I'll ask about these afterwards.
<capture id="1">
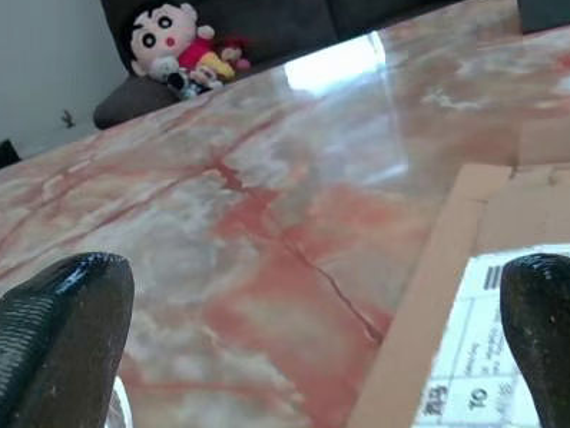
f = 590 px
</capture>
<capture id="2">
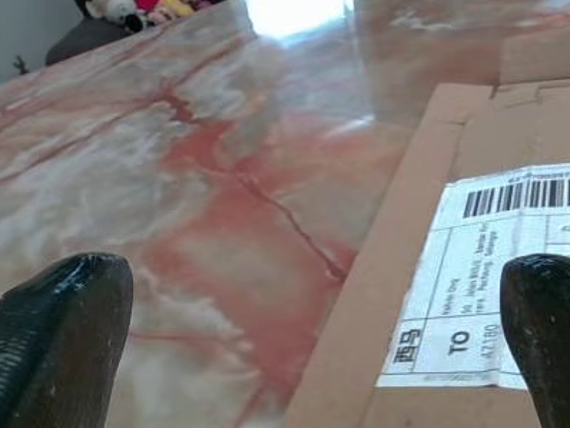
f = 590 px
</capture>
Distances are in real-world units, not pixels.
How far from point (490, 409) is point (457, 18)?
It's about 33.1 centimeters.

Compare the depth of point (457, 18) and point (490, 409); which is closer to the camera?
The nearer one is point (490, 409).

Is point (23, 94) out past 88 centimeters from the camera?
No.

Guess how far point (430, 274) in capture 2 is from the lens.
Close to 19.1 centimeters.

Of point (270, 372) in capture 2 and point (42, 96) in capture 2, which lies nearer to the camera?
Should be point (270, 372) in capture 2.

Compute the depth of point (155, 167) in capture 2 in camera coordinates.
Close to 34.6 centimeters.

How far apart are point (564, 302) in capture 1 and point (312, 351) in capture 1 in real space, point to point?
About 17.8 centimeters, straight-line.

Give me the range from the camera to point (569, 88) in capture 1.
Close to 40.9 centimeters.

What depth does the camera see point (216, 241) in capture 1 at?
37.6 centimeters from the camera.

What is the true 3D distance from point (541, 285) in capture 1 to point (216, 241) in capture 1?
Approximately 30.0 centimeters.

